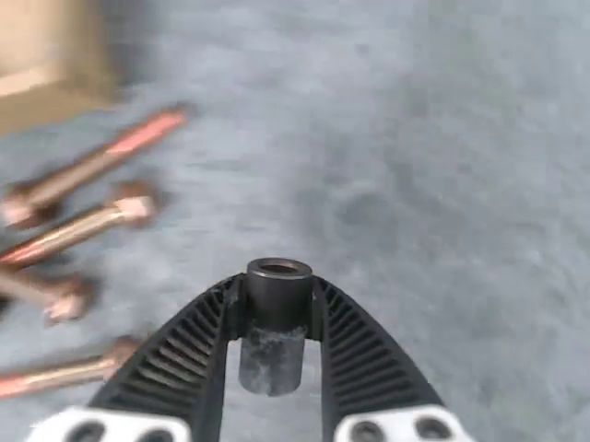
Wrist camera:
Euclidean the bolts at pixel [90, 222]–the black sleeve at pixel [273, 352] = 3.8 inches
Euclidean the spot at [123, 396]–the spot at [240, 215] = 3.9 inches
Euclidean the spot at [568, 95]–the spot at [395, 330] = 4.6 inches
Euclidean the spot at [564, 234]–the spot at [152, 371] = 6.3 inches
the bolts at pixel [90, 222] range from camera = 6.4 inches
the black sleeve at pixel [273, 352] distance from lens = 4.5 inches
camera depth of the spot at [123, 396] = 3.1 inches
